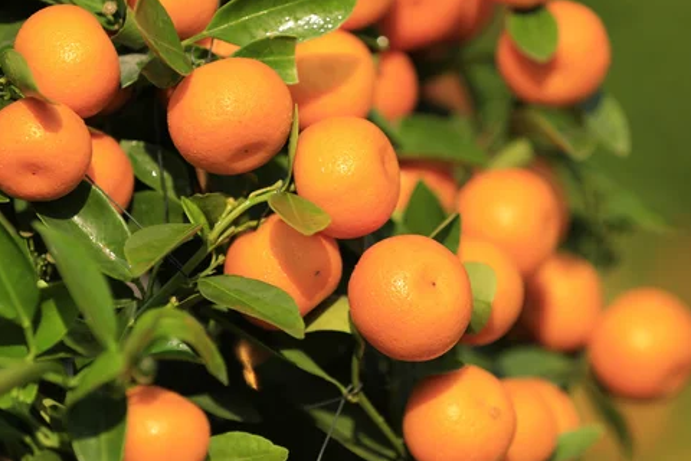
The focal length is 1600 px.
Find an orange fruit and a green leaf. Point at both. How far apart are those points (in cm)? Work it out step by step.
Orange fruit: pixel (411, 297), depth ~ 54.8 cm
Green leaf: pixel (287, 9), depth ~ 58.8 cm
Gap in the image plane ~ 11.3 cm
Depth gap = 58.8 - 54.8 = 4.0 cm
Distance = sqrt(gap in the image plane**2 + depth gap**2) = sqrt(11.3**2 + 4.0**2) = 12.0 cm
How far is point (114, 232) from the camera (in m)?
0.562
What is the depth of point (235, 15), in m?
0.582
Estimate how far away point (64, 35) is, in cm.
54.8
